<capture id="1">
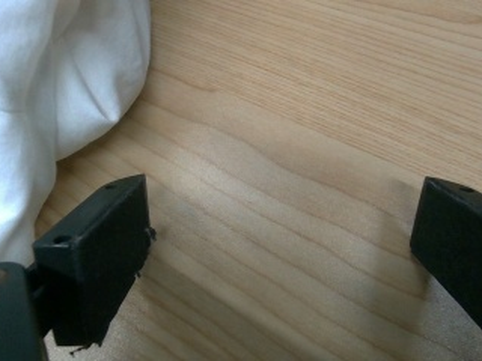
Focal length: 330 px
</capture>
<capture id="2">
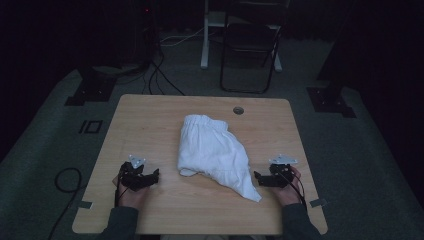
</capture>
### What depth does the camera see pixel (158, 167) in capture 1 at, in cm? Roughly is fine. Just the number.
13

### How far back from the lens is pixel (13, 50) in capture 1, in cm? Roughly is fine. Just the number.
10

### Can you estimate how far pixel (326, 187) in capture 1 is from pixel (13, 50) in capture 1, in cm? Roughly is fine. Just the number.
11

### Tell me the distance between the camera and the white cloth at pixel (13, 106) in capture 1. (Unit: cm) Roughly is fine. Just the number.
11

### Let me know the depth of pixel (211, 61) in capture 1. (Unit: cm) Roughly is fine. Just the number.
15

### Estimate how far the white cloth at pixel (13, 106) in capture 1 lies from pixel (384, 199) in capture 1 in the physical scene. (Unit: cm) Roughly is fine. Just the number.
13

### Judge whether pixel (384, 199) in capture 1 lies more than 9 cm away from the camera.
Yes

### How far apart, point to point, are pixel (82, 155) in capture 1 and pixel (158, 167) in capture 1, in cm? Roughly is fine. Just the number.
3

